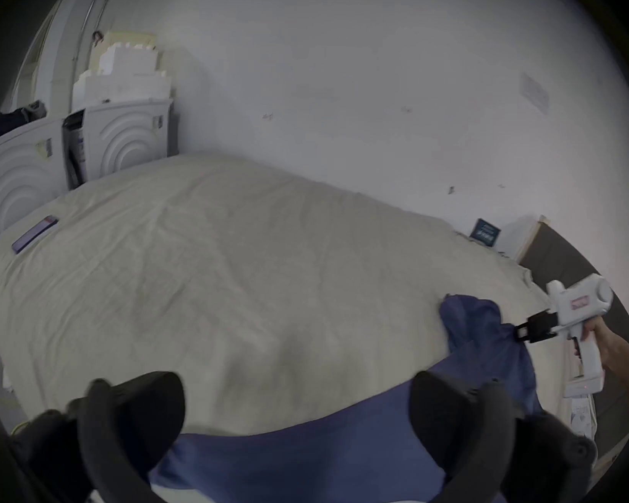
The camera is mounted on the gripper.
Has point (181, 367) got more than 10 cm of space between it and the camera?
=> Yes.
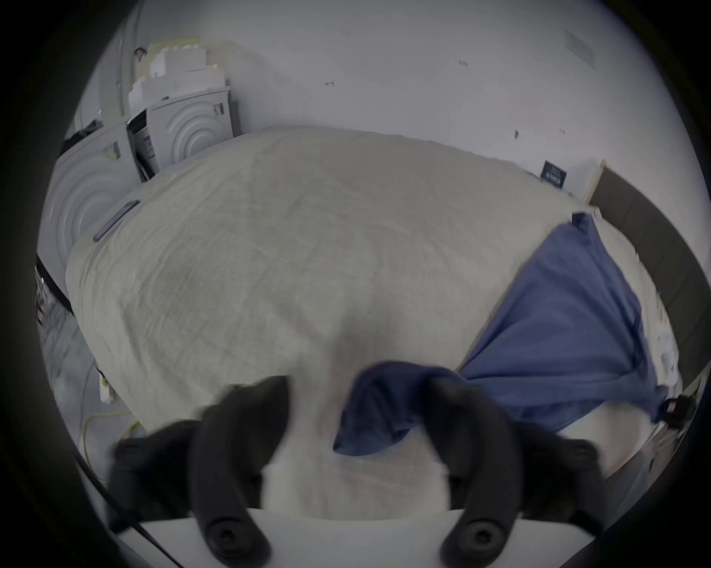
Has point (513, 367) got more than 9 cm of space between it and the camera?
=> Yes.
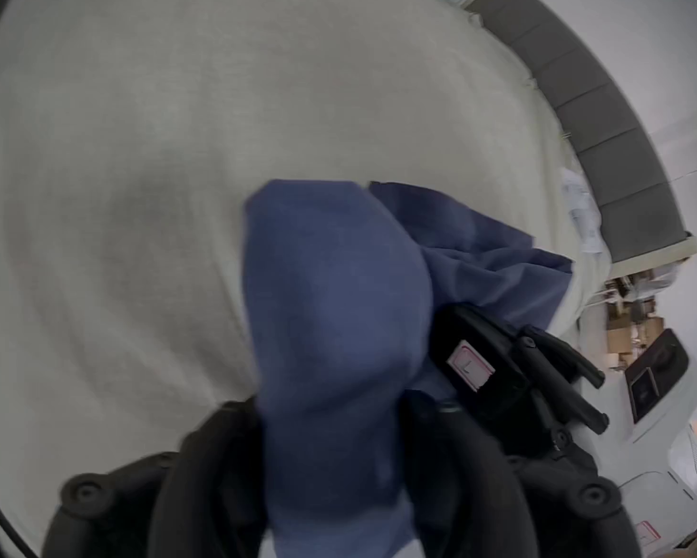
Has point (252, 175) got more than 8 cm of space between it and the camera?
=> Yes.
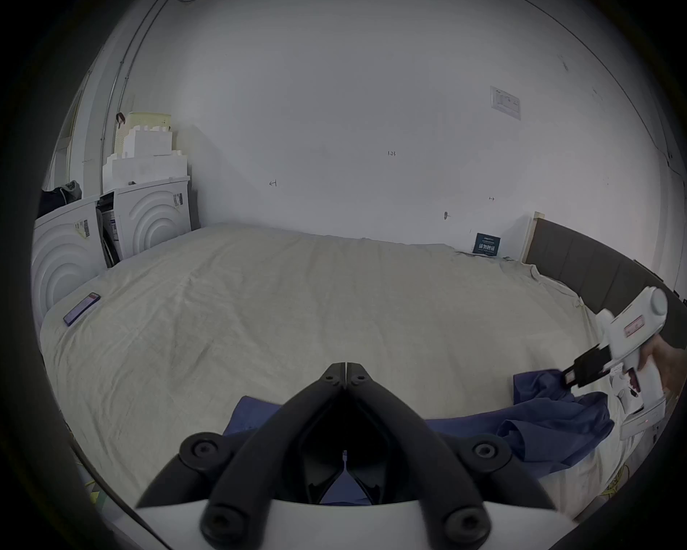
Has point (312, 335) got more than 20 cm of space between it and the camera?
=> Yes.
